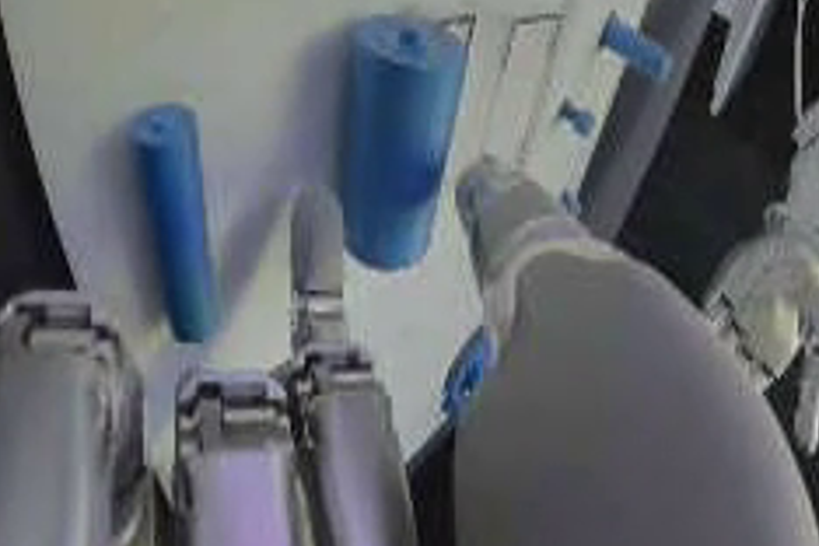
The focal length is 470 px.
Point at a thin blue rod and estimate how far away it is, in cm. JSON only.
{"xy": [173, 218], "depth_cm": 9.3}
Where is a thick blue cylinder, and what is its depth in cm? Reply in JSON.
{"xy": [400, 138], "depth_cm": 12.4}
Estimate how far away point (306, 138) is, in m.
0.134
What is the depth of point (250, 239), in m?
0.137
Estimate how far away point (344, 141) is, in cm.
14.7
